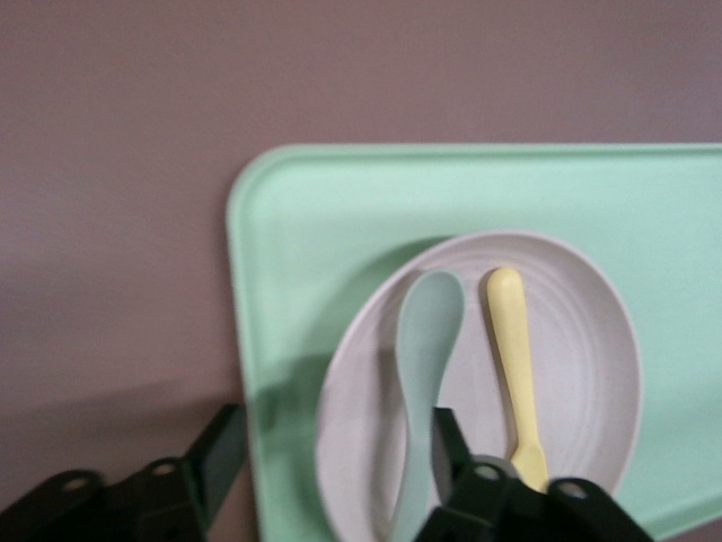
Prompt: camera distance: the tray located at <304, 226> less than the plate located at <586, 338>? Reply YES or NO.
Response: YES

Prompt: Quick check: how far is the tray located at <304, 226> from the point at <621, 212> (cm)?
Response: About 20.7 cm

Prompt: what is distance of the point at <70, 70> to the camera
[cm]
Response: About 17.8 cm

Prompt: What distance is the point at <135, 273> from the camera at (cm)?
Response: About 19.1 cm

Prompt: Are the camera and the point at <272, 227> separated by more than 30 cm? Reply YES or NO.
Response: NO

